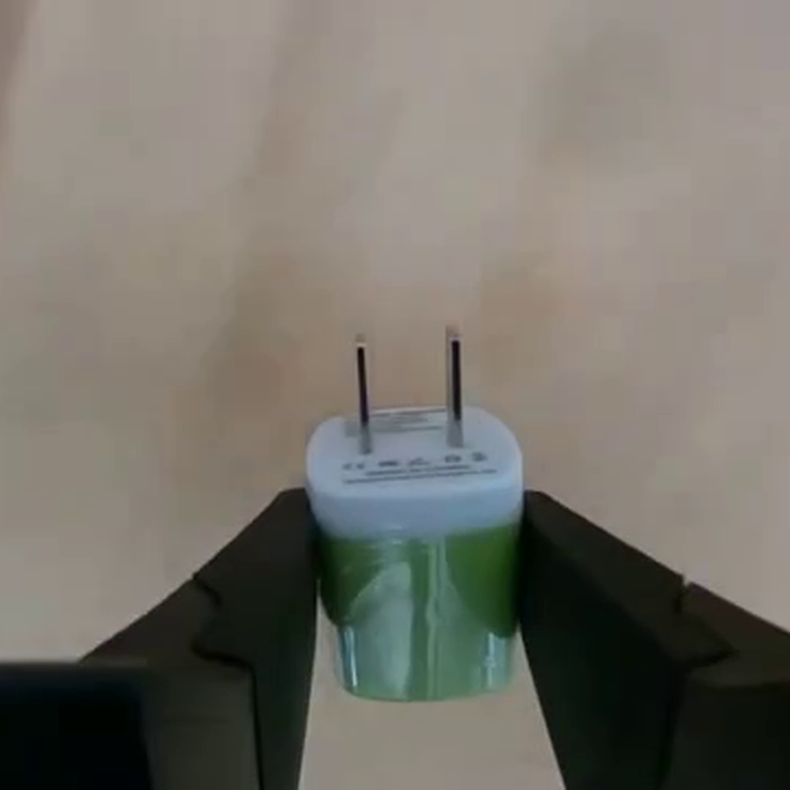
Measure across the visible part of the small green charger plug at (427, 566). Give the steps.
Real size: about 4.0 cm
Opposite edges: (404, 409), (447, 698)
Size in pixels = sqrt((447 - 404)^2 + (698 - 409)^2) = 292 px
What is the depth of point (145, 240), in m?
0.130
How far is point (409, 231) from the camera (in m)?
0.135
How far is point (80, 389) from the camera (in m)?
0.134
